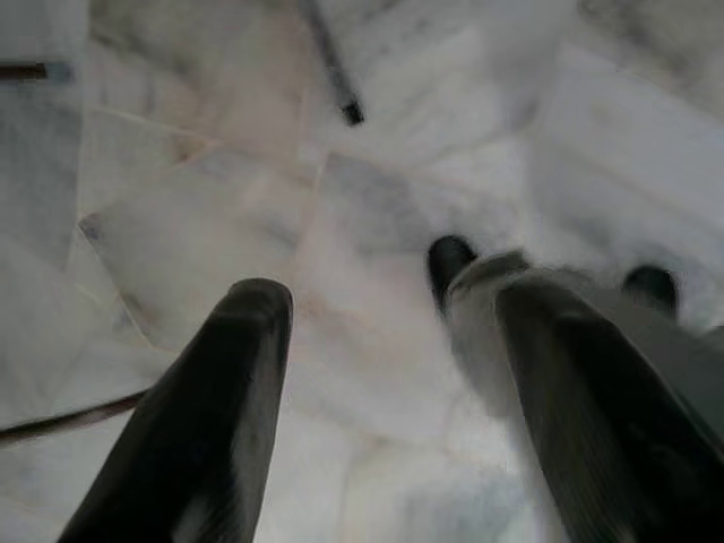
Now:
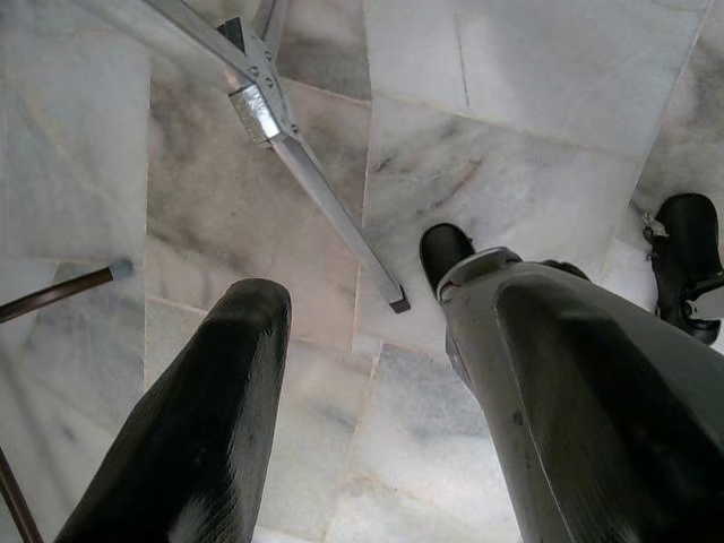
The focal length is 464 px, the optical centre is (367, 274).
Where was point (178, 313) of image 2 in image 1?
[118, 123]
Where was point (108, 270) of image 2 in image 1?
[42, 69]
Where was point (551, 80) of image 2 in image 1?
out of view
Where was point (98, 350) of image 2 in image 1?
[30, 165]
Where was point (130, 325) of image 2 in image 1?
[66, 137]
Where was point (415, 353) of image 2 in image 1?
[362, 163]
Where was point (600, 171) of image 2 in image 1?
out of view
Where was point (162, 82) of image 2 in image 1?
out of view
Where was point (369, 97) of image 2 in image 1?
out of view
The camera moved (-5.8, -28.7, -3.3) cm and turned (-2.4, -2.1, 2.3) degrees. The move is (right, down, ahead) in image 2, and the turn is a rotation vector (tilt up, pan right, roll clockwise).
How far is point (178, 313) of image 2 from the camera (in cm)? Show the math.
Match in image 1: (118, 123)
Lens distortion: small
Corrected for the turn = (118, 123) rotated by (2.4, 2.1, -2.3) degrees = (130, 114)
Parallax in y = 114 - 313 = -199 px
Pixels from centre = 114 - 274 = -160 px
Depth = (focal length × move down - pixels from centre × move ahead) / parallax = (464 × (-28.7) - (-160) × (-3.3)) / (-199) = (-13316.8 - 528) / (-199) = -13844.8 / (-199) = 69.6 cm
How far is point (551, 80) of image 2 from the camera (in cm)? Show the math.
Match in image 1: out of view, so can't triangulate
Depth ≈ 58.2 cm
